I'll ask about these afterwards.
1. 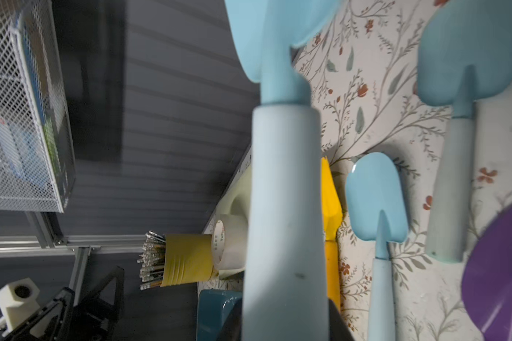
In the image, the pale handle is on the right.
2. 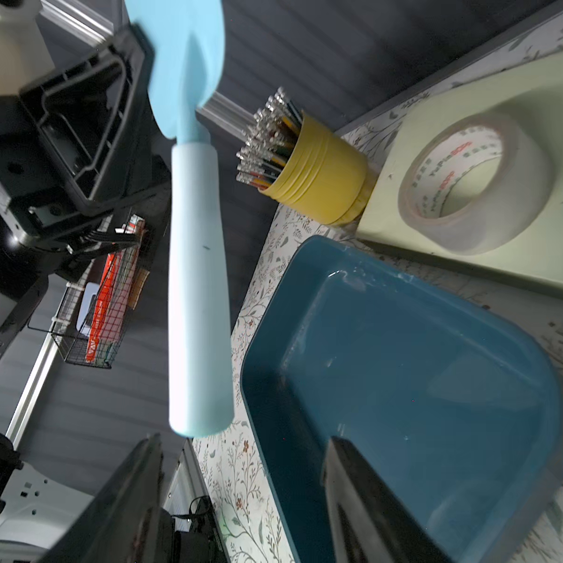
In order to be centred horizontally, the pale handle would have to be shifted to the right.
